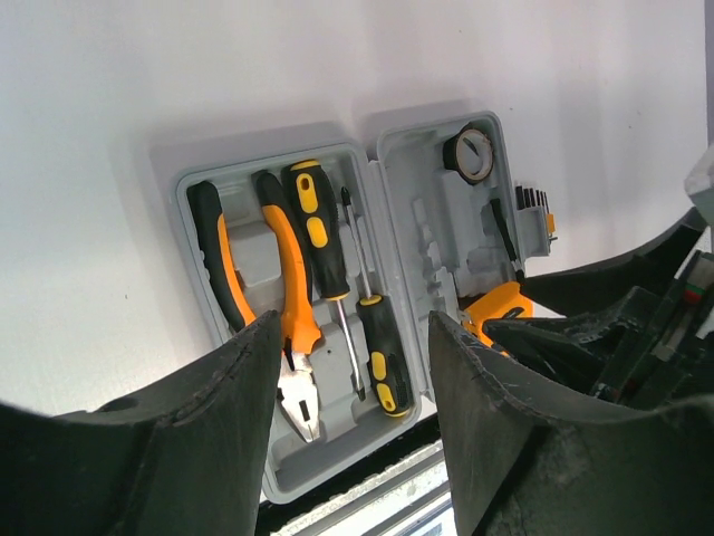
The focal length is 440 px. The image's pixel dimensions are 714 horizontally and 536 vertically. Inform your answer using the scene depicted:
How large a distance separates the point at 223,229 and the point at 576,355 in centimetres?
20.1

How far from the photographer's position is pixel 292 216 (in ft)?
0.812

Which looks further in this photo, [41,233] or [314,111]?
[314,111]

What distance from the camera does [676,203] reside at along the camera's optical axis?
54.4cm

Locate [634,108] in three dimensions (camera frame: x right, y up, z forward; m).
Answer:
(0.306, 0.178, 0.479)

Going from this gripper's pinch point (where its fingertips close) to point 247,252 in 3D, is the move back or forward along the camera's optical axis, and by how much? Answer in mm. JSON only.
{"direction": "forward", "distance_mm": 89}

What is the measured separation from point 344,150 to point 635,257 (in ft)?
0.580

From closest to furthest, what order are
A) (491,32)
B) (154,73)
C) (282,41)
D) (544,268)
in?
(154,73)
(282,41)
(491,32)
(544,268)

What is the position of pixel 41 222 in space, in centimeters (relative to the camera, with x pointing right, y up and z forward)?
(-15.2, 2.2, 20.5)

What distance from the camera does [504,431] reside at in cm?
7.3

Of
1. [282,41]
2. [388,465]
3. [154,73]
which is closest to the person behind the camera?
[154,73]

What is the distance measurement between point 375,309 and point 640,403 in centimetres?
15.1

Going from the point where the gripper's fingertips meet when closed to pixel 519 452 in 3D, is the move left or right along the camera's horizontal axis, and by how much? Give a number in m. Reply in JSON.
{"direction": "right", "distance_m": 0.027}

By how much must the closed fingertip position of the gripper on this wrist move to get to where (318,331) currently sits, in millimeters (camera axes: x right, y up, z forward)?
(-23, -19, 112)

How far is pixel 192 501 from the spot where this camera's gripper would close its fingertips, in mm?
85

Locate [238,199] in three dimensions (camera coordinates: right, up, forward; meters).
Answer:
(-0.068, 0.039, 0.243)

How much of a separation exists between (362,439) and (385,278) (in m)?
0.108

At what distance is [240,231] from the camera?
242 millimetres

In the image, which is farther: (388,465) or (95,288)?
(388,465)

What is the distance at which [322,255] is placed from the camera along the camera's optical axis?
25.8cm

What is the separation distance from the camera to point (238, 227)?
244mm

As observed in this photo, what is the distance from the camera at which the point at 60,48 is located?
205 mm

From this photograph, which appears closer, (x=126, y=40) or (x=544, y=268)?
(x=126, y=40)

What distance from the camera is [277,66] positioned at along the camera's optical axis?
0.857 feet

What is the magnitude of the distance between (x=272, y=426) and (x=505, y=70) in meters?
0.333

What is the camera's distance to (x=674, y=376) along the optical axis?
188mm

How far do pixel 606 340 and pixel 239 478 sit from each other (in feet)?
0.589
